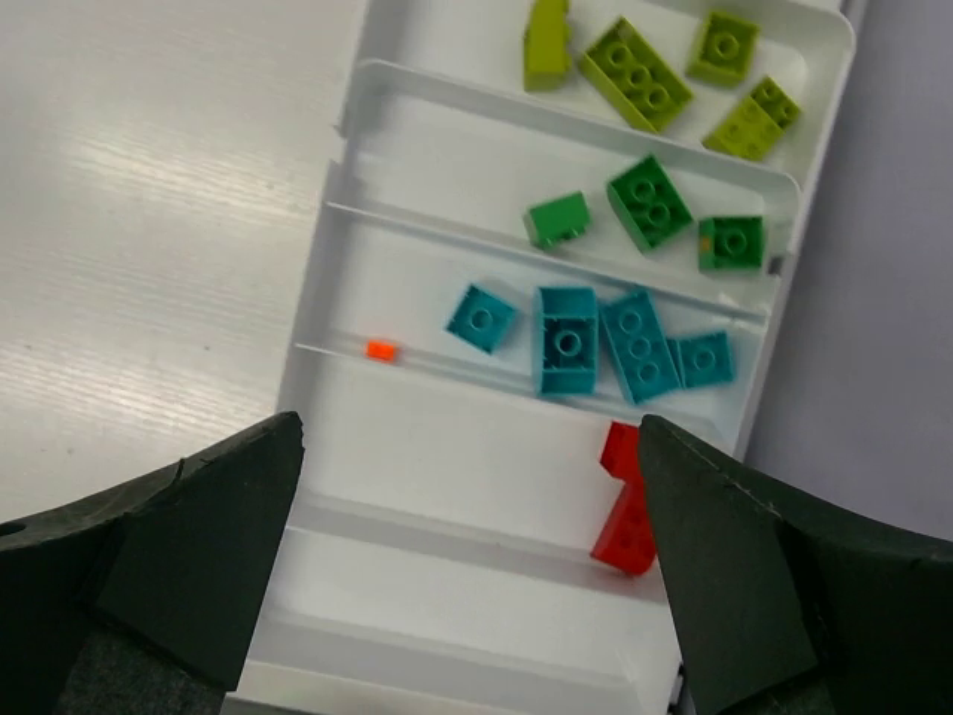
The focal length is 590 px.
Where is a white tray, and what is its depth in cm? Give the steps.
Position in the image: (435, 572)
Edges: (303, 298), (755, 406)
Span in the image = √((755 - 303)² + (406 - 298)²) = 465 px
Physical span ≈ 27.1 cm
Depth = focal length × physical span / span in the image = 590 × 27.1 / 465 = 34.4 cm
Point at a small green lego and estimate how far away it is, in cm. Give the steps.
Position in the image: (722, 51)
Edges: (695, 41), (753, 57)
Span in the image = √((753 - 695)² + (57 - 41)²) = 60 px
Physical span ≈ 3.6 cm
Depth = focal length × physical span / span in the image = 590 × 3.6 / 60 = 35.4 cm
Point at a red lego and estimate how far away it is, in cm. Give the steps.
Position in the image: (620, 453)
Edges: (620, 423), (620, 478)
Span in the image = 478 - 423 = 55 px
Physical span ≈ 3.3 cm
Depth = focal length × physical span / span in the image = 590 × 3.3 / 55 = 35.4 cm
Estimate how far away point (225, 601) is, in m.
0.107
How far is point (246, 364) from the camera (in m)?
0.359
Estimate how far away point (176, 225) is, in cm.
34.9
